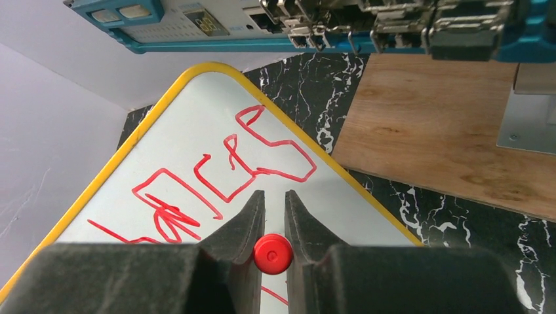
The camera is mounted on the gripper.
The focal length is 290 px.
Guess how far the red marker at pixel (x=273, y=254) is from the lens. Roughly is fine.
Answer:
9 cm
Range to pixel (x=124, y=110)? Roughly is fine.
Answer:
78 cm
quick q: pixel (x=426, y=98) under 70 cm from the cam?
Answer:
yes
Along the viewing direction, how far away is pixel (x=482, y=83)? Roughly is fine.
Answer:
31 cm
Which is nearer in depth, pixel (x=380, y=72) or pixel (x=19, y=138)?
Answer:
pixel (x=380, y=72)
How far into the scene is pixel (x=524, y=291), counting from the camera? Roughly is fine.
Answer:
25 cm
